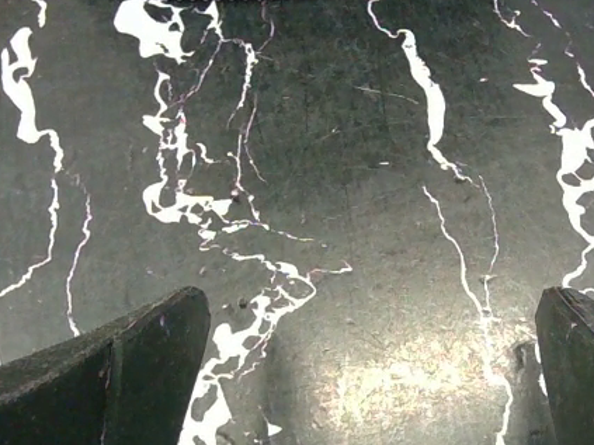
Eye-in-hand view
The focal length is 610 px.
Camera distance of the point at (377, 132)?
8.2 inches
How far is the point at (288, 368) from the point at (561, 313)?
3.6 inches
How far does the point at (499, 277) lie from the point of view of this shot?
7.1 inches
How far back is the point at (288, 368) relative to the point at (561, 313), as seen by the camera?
2.6 inches
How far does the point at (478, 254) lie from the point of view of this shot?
7.3 inches
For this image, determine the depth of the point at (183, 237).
8.3 inches
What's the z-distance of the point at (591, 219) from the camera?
7.1 inches
